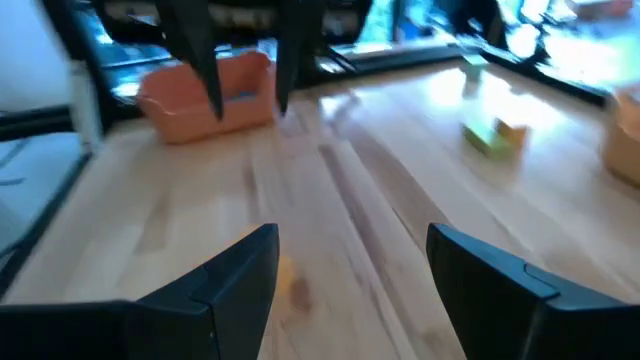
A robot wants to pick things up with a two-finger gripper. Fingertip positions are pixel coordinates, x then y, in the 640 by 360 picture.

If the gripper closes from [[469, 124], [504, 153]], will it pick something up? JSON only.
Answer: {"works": true}

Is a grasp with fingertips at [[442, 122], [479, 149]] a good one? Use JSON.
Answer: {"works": false, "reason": "finger_hits_object"}

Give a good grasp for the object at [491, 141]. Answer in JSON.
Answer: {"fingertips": [[457, 129], [533, 142]]}

